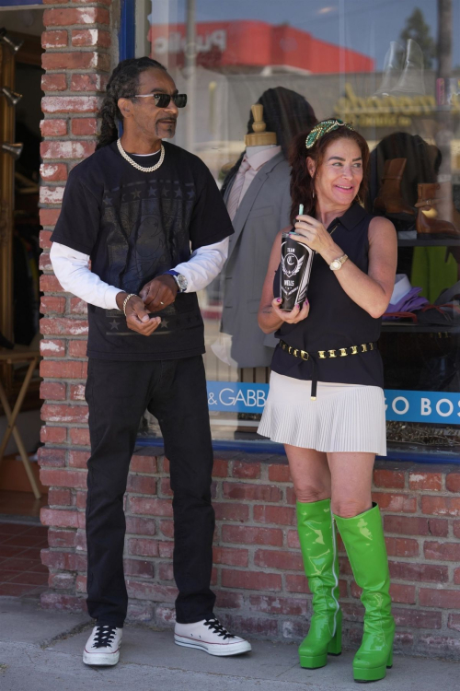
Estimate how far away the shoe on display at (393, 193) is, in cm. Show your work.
Edges: (389, 159), (399, 220)
True span ≈ 26.4 cm
Span in the image = √((399 − 389)² + (220 − 159)²) = 62 px
Focal length ≈ 1930 px
Depth = focal length × true span ÷ span in the image = 1930 × 26.4 ÷ 62 = 821.8 cm
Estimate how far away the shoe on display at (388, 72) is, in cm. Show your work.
Edges: (397, 41), (382, 96)
True span ≈ 24.7 cm
Span in the image = √((397 − 382)² + (96 − 41)²) = 57 px
Depth = focal length × true span ÷ span in the image = 1930 × 24.7 ÷ 57 = 836.3 cm
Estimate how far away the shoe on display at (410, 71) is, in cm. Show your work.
Edges: (408, 38), (410, 95)
True span ≈ 24.4 cm
Span in the image = √((410 − 408)² + (95 − 38)²) = 57 px
Depth = focal length × true span ÷ span in the image = 1930 × 24.4 ÷ 57 = 826.2 cm
